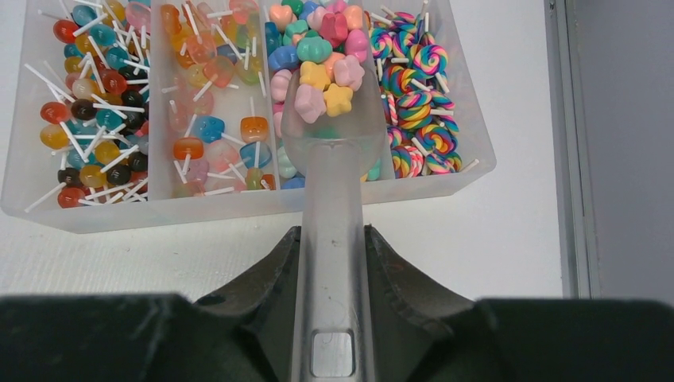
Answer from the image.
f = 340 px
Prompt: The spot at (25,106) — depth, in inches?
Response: Roughly 8.0 in from the viewpoint.

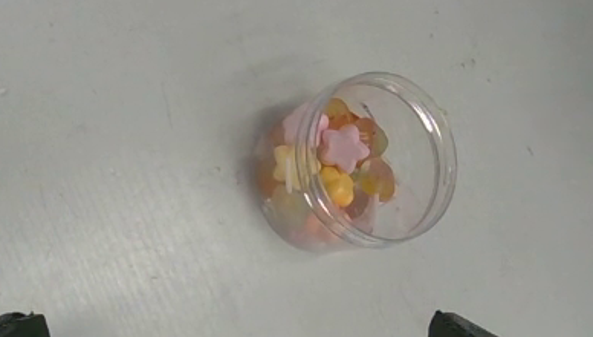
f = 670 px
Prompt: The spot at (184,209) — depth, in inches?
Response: Roughly 12.7 in from the viewpoint.

